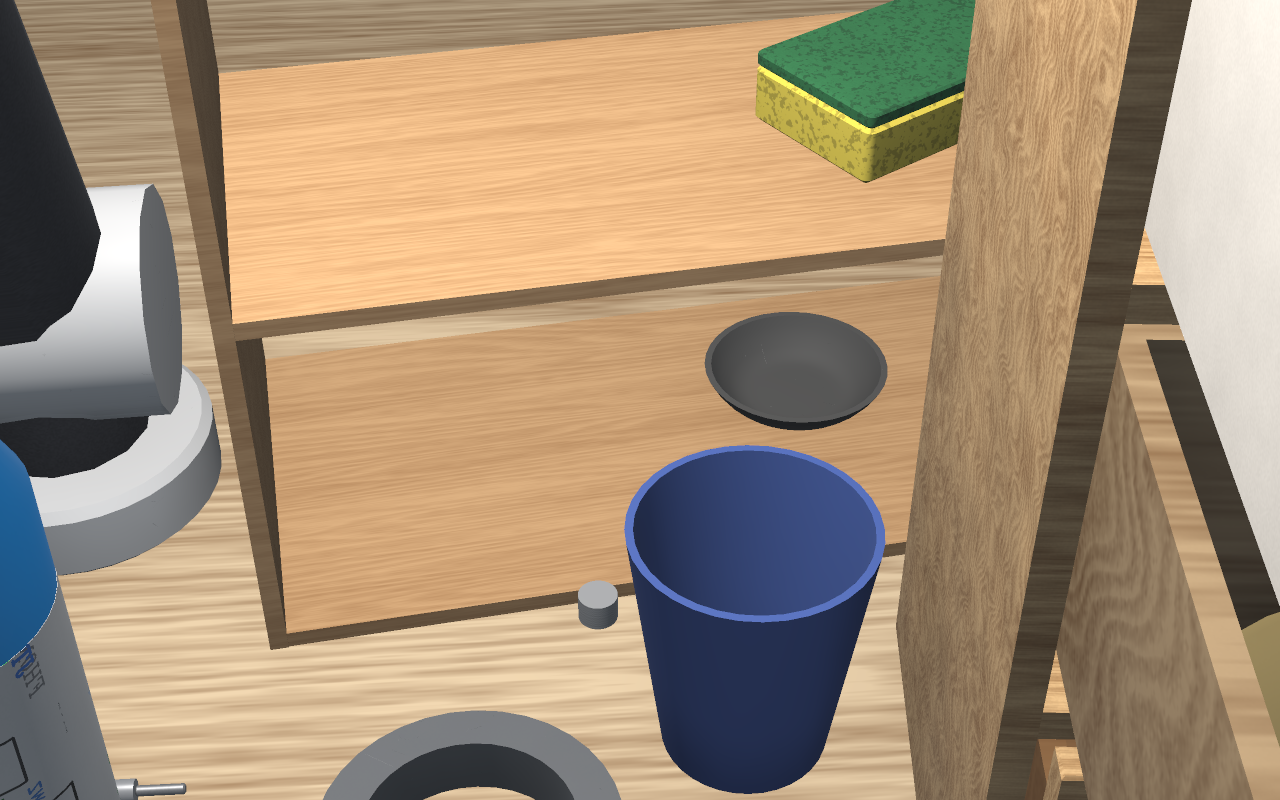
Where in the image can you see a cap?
(598, 604)

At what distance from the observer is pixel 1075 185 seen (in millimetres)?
405

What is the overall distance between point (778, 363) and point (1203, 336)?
474 mm

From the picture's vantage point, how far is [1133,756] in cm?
41.5

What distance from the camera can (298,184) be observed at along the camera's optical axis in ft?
2.239

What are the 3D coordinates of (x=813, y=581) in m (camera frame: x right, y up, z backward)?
(0.065, -0.068, -0.662)

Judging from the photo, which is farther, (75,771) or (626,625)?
(626,625)

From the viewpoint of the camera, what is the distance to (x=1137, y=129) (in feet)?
1.215

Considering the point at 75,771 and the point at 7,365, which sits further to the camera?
the point at 7,365

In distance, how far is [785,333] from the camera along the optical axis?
84.1 centimetres

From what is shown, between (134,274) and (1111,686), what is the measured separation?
41.6 centimetres

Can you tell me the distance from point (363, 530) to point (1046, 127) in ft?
1.316

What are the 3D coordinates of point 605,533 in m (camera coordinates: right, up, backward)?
(-0.015, -0.056, -0.751)

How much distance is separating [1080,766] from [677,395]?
1.214 feet

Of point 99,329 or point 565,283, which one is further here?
point 99,329

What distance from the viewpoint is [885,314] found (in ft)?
2.872

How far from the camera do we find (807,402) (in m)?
0.814

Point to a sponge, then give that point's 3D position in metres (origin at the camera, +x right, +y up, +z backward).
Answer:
[872, 85], at (0.089, 0.121, -0.681)

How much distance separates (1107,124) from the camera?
375 millimetres
